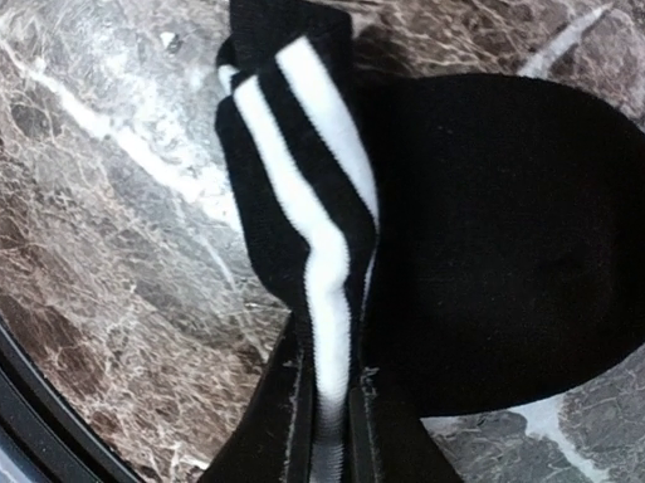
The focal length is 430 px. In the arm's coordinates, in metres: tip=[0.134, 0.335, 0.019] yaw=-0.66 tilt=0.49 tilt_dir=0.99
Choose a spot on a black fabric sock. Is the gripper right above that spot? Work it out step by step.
Black fabric sock: at (526, 244)
Going straight down, the gripper lands at: (328, 335)
Offset right in the image ≈ 0.041 m
Offset up in the image ≈ 0.016 m
Image right, in the arm's axes = (cos(yaw), sin(yaw)) = (cos(-0.66), sin(-0.66)) = (0.790, -0.613)
Image up, in the arm's axes = (-sin(yaw), cos(yaw)) = (0.613, 0.790)
Move = offset right × image right + offset up × image up = 0.041 × (0.790, -0.613) + 0.016 × (0.613, 0.790) = (0.042, -0.012) m
Target = tip + move = (0.134, 0.335) + (0.042, -0.012) = (0.176, 0.323) m
Length of the move = √(0.042² + (-0.012)²) = 0.044 m
Lined up (within 0.02 m)? 0.044 ≥ 0.02, so no
